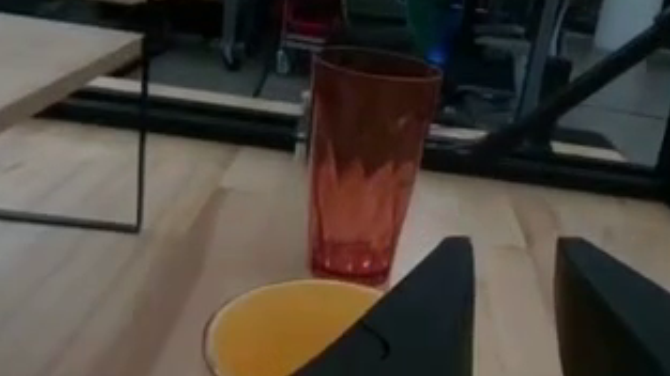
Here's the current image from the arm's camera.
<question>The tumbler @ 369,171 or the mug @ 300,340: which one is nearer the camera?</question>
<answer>mug</answer>
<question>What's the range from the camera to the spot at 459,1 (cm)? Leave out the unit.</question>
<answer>296.6</answer>
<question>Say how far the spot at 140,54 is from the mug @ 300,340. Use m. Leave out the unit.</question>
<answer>0.291</answer>
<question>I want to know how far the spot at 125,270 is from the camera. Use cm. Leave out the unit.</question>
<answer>51.5</answer>
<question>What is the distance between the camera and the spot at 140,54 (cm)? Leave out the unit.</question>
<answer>51.2</answer>
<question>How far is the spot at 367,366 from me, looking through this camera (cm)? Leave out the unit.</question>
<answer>6.7</answer>
